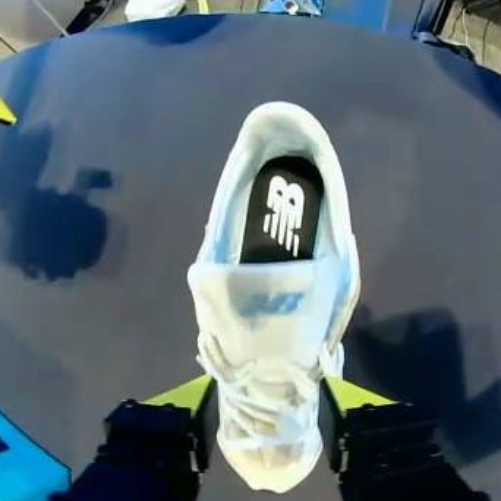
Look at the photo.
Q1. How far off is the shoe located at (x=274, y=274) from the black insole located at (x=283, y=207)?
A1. 8.2 centimeters.

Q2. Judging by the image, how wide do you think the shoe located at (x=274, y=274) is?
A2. 9.3 centimeters.

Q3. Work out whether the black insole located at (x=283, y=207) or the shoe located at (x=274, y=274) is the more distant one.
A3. The black insole.

